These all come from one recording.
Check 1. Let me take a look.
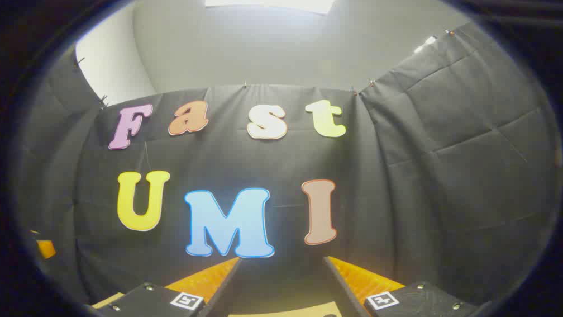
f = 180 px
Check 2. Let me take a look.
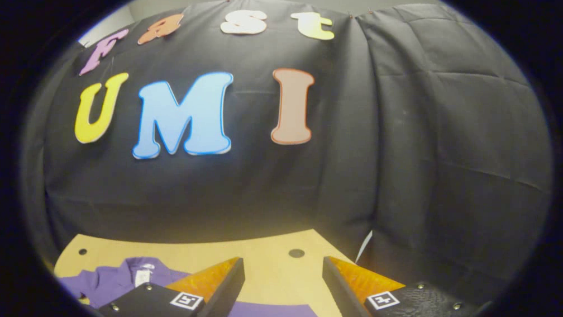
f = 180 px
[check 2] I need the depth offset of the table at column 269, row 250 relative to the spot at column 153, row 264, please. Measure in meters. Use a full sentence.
How much farther the table at column 269, row 250 is than the spot at column 153, row 264 from the camera: 0.201 m.
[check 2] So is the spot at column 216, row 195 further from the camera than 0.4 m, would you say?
Yes
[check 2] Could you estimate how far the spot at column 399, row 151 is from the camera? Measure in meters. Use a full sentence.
The spot at column 399, row 151 is at a depth of 0.555 m.
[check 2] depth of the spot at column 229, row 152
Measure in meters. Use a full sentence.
The z-distance from the camera to the spot at column 229, row 152 is 0.587 m.
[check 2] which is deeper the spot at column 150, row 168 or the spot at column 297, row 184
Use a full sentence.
When the spot at column 150, row 168 and the spot at column 297, row 184 are compared by camera distance, the farther is the spot at column 297, row 184.
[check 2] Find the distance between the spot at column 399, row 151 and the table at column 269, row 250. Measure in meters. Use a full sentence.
The distance of the spot at column 399, row 151 from the table at column 269, row 250 is about 0.617 m.
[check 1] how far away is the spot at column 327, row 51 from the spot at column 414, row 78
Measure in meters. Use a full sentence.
The segment joining the spot at column 414, row 78 and the spot at column 327, row 51 has a length of 1.044 m.
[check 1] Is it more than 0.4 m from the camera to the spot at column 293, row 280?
Yes
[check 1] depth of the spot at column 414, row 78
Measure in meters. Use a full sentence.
The range from the camera to the spot at column 414, row 78 is 0.791 m.
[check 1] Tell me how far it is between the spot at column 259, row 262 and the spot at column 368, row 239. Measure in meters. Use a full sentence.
The actual distance between the spot at column 259, row 262 and the spot at column 368, row 239 is close to 0.491 m.
